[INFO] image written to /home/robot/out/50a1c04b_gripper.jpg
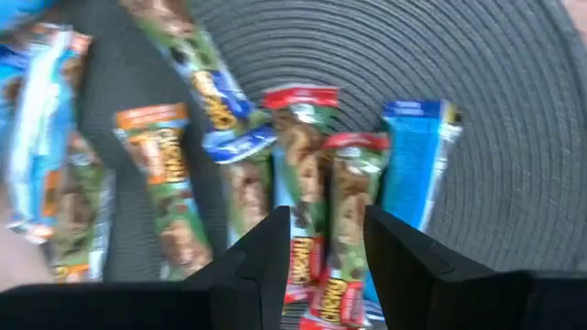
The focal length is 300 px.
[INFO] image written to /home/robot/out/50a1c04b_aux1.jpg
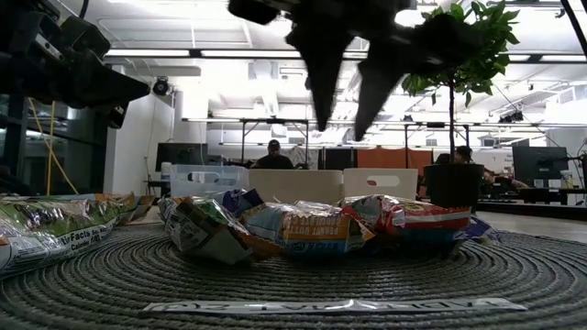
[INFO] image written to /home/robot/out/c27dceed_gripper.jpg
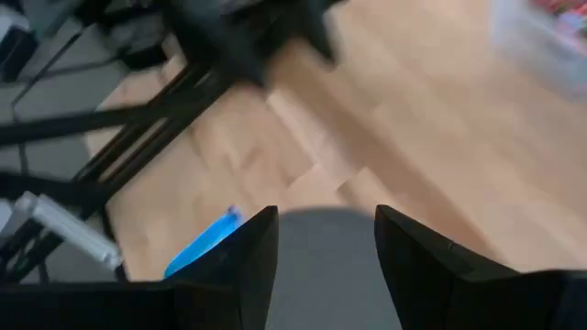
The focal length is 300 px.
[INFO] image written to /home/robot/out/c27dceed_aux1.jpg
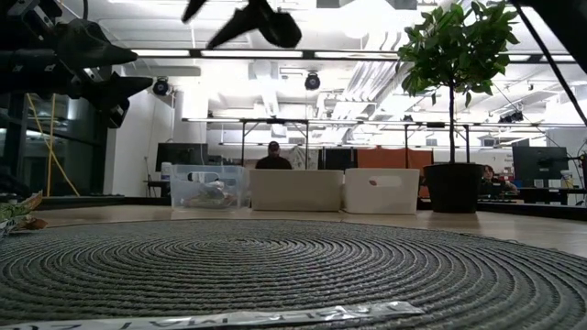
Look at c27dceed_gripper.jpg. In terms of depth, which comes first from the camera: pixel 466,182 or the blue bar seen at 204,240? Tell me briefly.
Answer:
That would be pixel 466,182.
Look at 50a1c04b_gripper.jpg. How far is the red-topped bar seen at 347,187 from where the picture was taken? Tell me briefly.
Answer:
163 mm from the camera.
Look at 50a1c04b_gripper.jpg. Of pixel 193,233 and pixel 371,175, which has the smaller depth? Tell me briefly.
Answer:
Pixel 371,175, by the look of it.
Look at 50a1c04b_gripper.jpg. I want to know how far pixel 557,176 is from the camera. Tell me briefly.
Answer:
Pixel 557,176 sits about 168 mm away.
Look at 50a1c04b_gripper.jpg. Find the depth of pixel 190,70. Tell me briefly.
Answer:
Estimated at 163 mm.
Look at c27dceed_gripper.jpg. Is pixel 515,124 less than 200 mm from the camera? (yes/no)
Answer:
no
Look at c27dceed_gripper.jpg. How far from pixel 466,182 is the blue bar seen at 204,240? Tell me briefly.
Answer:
Looks like 308 mm.
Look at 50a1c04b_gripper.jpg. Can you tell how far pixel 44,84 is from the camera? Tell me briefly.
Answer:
The camera is 185 mm from pixel 44,84.
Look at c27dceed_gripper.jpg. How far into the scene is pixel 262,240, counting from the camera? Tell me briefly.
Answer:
I'd say 78 mm.
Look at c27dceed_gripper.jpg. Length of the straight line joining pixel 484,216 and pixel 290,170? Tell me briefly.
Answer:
I get 209 mm.
